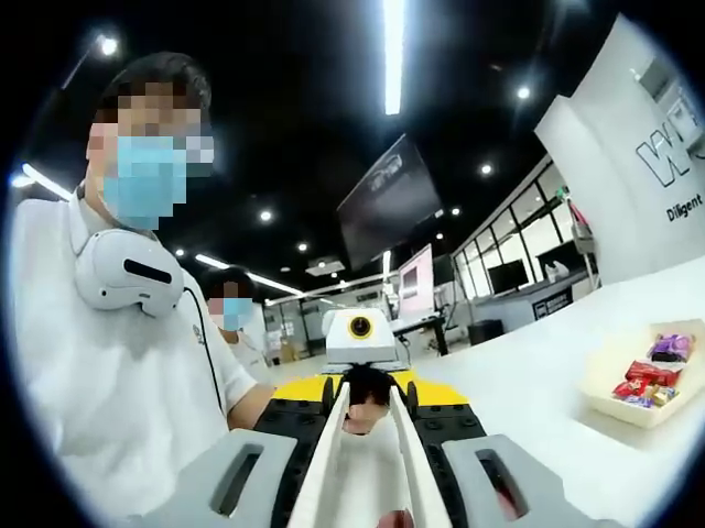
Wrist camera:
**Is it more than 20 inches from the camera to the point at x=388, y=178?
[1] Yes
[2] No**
1

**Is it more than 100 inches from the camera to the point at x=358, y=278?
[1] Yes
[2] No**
1

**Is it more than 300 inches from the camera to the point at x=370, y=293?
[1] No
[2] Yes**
1

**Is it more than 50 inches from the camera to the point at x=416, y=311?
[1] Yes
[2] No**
2

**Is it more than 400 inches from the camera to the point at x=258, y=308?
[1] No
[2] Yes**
1

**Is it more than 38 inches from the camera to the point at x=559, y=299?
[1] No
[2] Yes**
2

